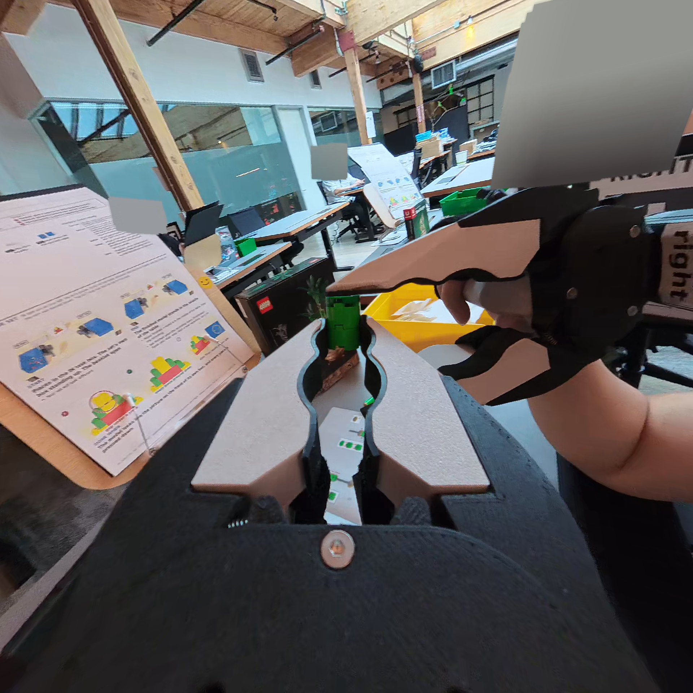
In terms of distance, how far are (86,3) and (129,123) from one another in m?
1.637

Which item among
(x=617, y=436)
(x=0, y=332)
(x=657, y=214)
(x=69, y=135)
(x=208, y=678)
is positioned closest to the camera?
(x=208, y=678)

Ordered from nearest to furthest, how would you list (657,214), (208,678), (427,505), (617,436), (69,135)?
(208,678)
(427,505)
(657,214)
(617,436)
(69,135)

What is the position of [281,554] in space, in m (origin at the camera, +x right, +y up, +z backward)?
(-0.011, -0.035, -0.050)

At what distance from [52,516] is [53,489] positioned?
0.251 m

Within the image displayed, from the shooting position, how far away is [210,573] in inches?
1.86

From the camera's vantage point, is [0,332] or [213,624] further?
[0,332]

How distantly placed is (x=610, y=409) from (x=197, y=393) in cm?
54.7

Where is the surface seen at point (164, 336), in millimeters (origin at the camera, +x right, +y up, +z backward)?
(-298, 16, -476)

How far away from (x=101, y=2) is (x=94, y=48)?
5.085ft

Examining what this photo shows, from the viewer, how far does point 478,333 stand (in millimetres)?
175

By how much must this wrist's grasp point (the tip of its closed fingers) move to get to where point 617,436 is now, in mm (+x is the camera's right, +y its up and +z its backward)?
(269, -104, -135)

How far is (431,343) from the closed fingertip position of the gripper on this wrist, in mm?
504

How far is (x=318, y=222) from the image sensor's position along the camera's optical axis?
9.652 feet

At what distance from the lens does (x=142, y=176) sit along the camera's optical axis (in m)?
3.652

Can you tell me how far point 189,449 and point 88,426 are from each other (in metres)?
0.445

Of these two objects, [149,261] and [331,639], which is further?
[149,261]

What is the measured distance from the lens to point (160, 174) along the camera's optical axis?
8.969 feet

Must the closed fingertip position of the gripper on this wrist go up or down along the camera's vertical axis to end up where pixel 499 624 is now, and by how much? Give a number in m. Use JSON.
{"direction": "down", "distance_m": 0.055}

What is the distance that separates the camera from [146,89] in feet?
8.093

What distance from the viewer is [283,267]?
11.233 ft

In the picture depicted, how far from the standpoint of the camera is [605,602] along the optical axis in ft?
0.155

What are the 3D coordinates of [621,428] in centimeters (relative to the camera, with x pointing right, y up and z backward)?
(27.0, -8.1, -28.5)

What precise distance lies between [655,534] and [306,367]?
42.3 centimetres

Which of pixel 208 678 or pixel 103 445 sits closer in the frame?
pixel 208 678

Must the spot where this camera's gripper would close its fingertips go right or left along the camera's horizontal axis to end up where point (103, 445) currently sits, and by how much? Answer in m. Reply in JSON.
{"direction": "left", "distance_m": 0.327}

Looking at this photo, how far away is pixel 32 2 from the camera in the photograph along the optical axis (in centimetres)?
241.1
